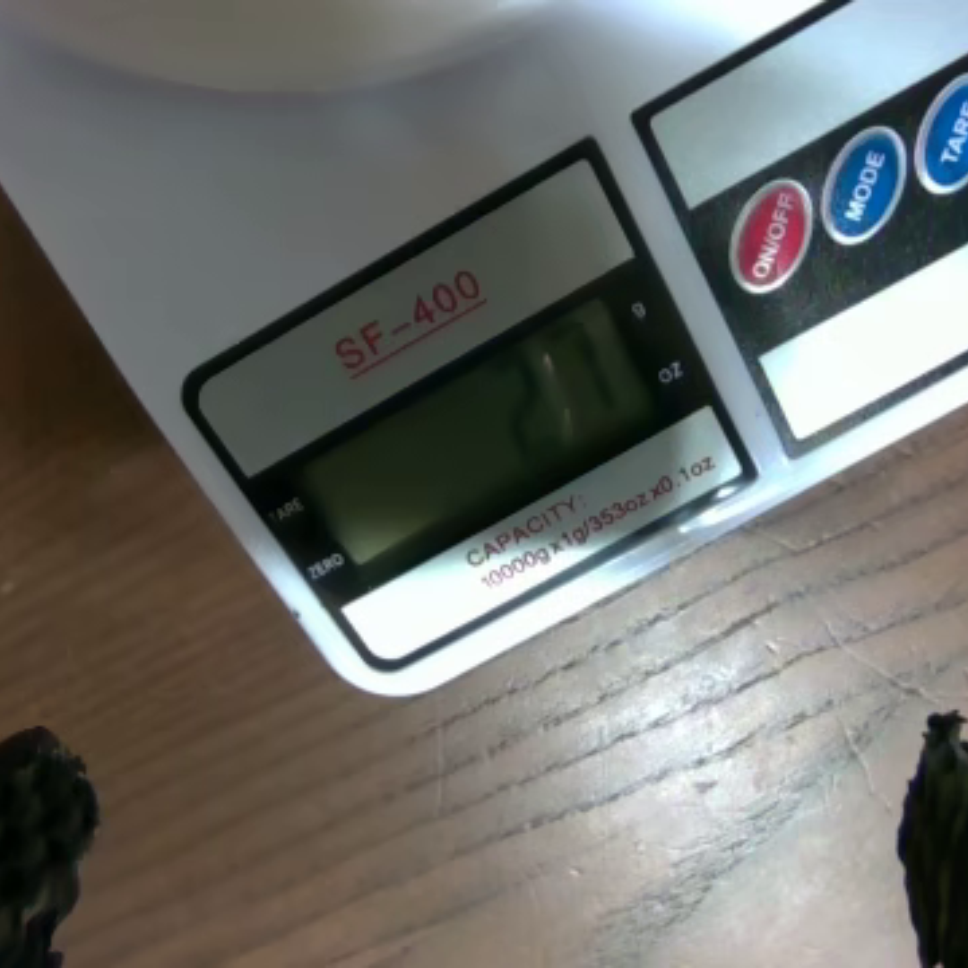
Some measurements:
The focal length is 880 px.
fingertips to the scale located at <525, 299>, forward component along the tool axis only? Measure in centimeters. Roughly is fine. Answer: 5 centimeters.
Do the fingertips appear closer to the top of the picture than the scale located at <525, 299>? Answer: No.
